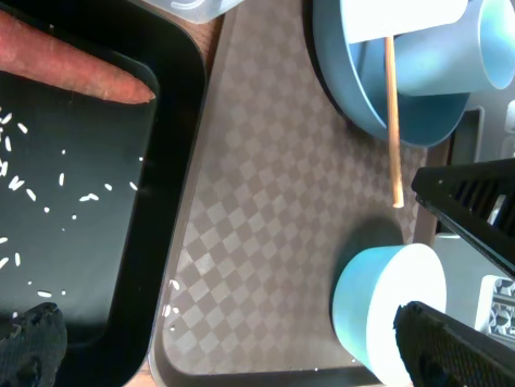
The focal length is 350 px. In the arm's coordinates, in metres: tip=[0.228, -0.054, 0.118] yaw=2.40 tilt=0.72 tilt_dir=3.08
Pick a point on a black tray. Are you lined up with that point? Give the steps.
Black tray: pixel (96, 141)
Going straight down, the gripper lands at: (102, 251)
Gap right in the picture ≈ -0.004 m
Gap up in the picture ≈ 0.060 m
Picture right, in the arm's axes = (cos(yaw), sin(yaw)) = (cos(2.40), sin(2.40)) = (-0.737, 0.675)
Picture up, in the arm's axes = (-sin(yaw), cos(yaw)) = (-0.675, -0.737)
Move = gap right * picture right + gap up * picture up = -0.004 * (-0.737, 0.675) + 0.060 * (-0.675, -0.737) = (-0.038, -0.047) m
Goal = tip + move = (0.228, -0.054) + (-0.038, -0.047) = (0.190, -0.101) m
Distance to move = sqrt((-0.038)^2 + (-0.047)^2) = 0.060 m
Lined up (within 0.02 m)? 0.060 >= 0.02, so no
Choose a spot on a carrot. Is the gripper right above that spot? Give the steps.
Carrot: pixel (21, 60)
Going straight down, the gripper lands at: (102, 251)
Gap right in the picture ≈ -0.041 m
Gap up in the picture ≈ 0.091 m
Picture right, in the arm's axes = (cos(yaw), sin(yaw)) = (cos(2.40), sin(2.40)) = (-0.737, 0.675)
Picture up, in the arm's axes = (-sin(yaw), cos(yaw)) = (-0.675, -0.737)
Move = gap right * picture right + gap up * picture up = -0.041 * (-0.737, 0.675) + 0.091 * (-0.675, -0.737) = (-0.031, -0.095) m
Goal = tip + move = (0.228, -0.054) + (-0.031, -0.095) = (0.197, -0.149) m
Distance to move = sqrt((-0.031)^2 + (-0.095)^2) = 0.100 m
Lined up (within 0.02 m)? 0.100 >= 0.02, so no
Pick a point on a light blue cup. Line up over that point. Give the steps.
Light blue cup: pixel (498, 44)
Going straight down, the gripper lands at: (102, 251)
Gap right in the picture ≈ 0.298 m
Gap up in the picture ≈ 0.159 m
Picture right, in the arm's axes = (cos(yaw), sin(yaw)) = (cos(2.40), sin(2.40)) = (-0.737, 0.675)
Picture up, in the arm's axes = (-sin(yaw), cos(yaw)) = (-0.675, -0.737)
Move = gap right * picture right + gap up * picture up = 0.298 * (-0.737, 0.675) + 0.159 * (-0.675, -0.737) = (-0.327, 0.084) m
Goal = tip + move = (0.228, -0.054) + (-0.327, 0.084) = (-0.099, 0.030) m
Distance to move = sqrt((-0.327)^2 + 0.084^2) = 0.338 m
Lined up to begin with (within 0.02 m)? 0.338 >= 0.02, so no
